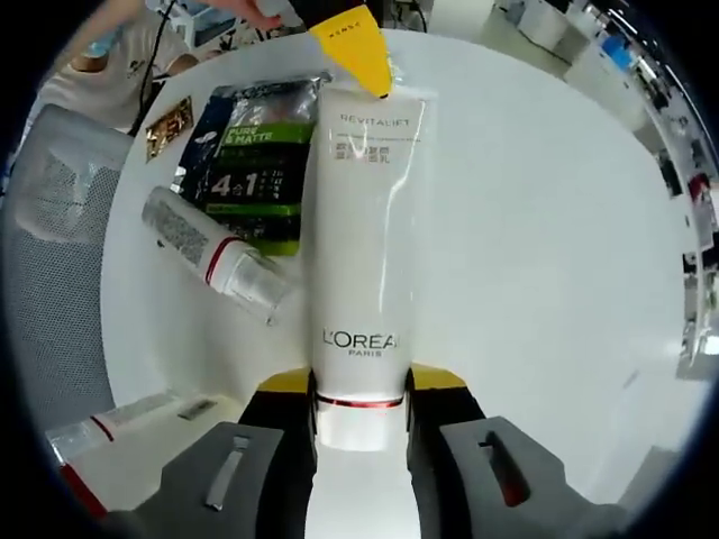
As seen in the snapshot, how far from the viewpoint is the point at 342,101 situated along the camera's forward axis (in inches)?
4.00

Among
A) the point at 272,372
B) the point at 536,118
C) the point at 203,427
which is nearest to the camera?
the point at 203,427

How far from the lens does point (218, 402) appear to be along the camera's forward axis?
106 mm

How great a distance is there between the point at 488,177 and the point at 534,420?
18.6cm

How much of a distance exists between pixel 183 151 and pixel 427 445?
248mm

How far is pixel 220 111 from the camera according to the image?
5.75 inches

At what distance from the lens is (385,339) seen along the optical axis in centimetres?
9.5

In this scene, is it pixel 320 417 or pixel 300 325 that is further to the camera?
pixel 300 325

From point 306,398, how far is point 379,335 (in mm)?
39

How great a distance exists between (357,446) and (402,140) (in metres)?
0.15

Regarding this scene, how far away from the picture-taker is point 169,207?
0.338 ft

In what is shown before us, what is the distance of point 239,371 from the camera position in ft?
0.39

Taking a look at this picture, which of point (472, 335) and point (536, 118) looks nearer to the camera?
point (472, 335)

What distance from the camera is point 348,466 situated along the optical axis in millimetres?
111

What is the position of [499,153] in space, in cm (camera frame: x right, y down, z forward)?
(10.5, -8.6, 14.4)

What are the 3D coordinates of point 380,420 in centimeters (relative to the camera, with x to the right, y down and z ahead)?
(0.8, 7.1, 9.1)

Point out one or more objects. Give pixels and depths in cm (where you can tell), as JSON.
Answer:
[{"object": "red band", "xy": [214, 256]}, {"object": "round white worktop", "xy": [539, 225], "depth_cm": 13.6}]

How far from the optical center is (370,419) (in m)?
0.09
